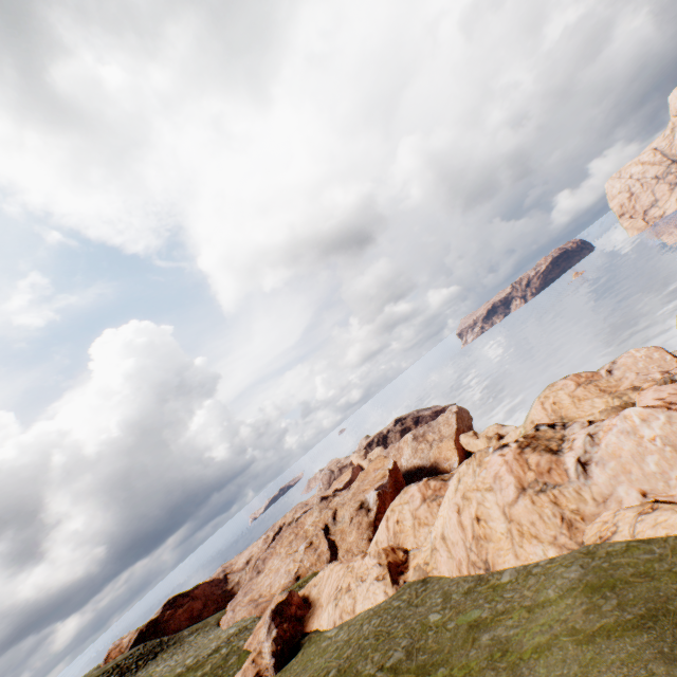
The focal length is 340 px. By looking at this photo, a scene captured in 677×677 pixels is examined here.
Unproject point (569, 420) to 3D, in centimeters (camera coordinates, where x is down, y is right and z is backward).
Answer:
(980, 2763, -4047)

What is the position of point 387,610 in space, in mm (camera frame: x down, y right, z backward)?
(18382, 3319, -22844)

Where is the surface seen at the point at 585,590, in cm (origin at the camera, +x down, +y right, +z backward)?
(1023, 1002, -1373)

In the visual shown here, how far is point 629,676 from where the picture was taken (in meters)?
8.79

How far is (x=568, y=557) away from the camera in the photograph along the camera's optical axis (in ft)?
57.2

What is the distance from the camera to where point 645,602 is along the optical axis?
37.3 ft

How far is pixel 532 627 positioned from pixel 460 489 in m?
11.5

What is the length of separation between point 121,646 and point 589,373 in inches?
3464

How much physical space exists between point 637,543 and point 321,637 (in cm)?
2434

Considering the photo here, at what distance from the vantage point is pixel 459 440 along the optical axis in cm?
7019

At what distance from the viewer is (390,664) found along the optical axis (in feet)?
54.3

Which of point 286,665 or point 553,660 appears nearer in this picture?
point 553,660

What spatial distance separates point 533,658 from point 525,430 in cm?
3895

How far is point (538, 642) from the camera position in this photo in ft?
41.3

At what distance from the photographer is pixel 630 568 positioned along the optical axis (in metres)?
13.8

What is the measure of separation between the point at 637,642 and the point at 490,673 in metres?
5.70

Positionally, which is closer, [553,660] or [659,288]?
[553,660]

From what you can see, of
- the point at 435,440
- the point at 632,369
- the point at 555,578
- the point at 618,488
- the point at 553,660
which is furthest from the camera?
the point at 435,440

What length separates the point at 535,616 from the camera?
47.0 feet

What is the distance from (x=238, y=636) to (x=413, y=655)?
32.5 meters

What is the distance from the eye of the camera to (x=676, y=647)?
29.3ft

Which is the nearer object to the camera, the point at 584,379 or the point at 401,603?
the point at 401,603

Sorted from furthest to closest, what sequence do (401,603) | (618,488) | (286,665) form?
(286,665), (401,603), (618,488)
